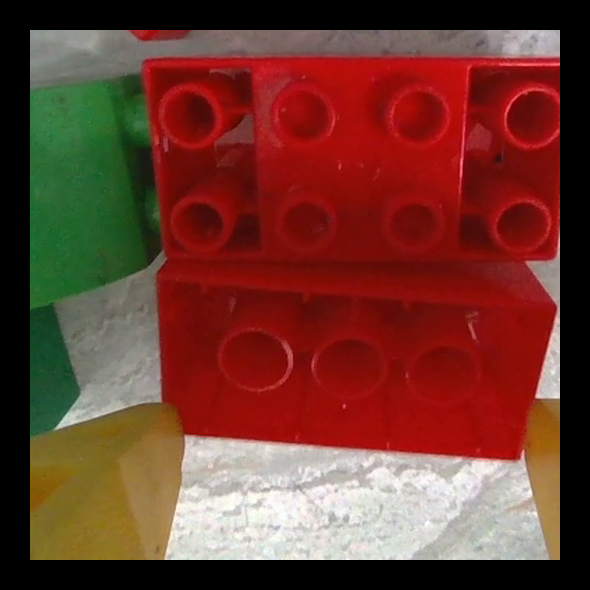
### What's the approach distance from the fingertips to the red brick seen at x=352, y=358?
The fingertips would draw level with the red brick seen at x=352, y=358 after a forward move of 0.6 cm.

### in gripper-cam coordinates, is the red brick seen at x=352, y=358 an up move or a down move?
For the jaws to point directly at the red brick seen at x=352, y=358, the camera frame direction is up.

